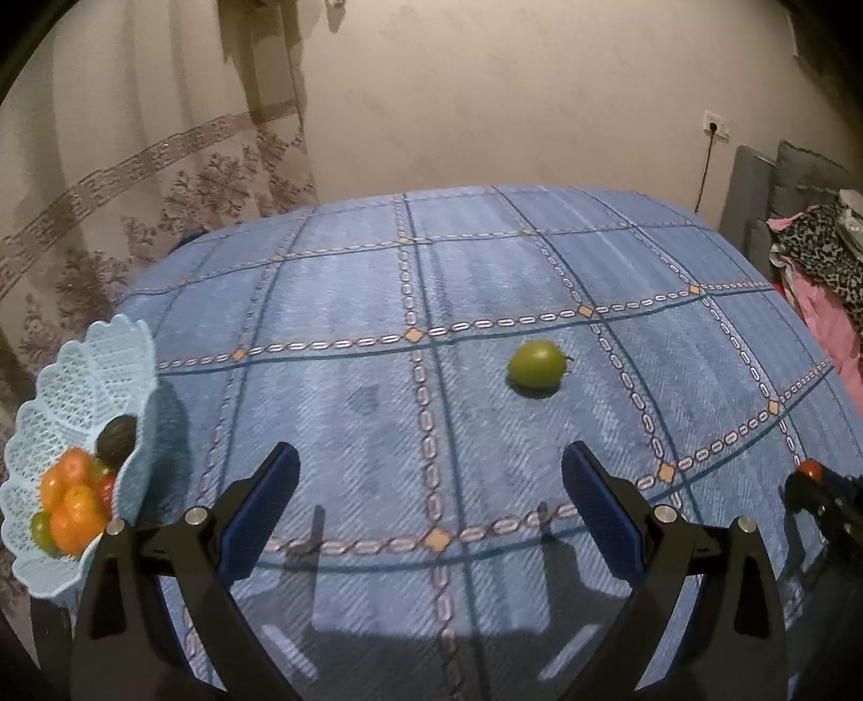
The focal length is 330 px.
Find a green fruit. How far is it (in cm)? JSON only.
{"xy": [538, 366], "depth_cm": 17.1}
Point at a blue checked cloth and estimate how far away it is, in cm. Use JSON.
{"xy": [357, 332], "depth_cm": 22.1}
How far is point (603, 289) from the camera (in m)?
0.24
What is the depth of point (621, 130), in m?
0.80
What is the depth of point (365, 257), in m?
0.29
